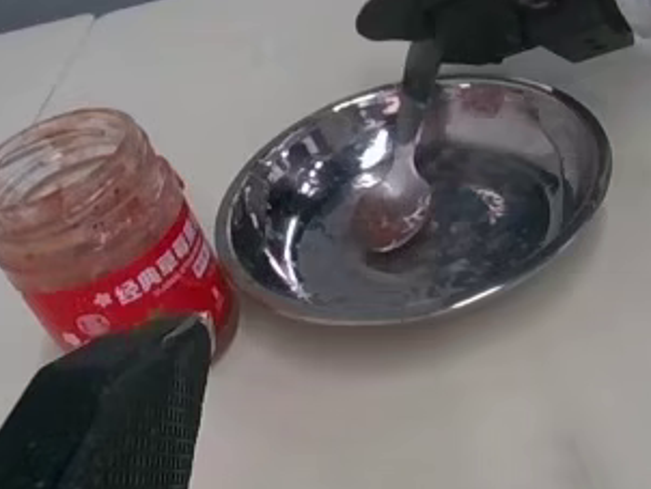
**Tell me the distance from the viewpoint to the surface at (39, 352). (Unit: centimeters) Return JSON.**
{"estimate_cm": 32.9}

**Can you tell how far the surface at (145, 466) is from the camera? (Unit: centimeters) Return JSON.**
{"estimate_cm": 8.2}

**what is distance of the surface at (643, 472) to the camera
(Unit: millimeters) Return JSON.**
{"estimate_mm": 209}

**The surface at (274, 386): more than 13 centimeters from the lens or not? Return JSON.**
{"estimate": true}

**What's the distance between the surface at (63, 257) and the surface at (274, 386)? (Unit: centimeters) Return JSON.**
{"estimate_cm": 7.6}

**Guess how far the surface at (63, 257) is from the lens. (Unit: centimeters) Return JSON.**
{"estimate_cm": 25.2}

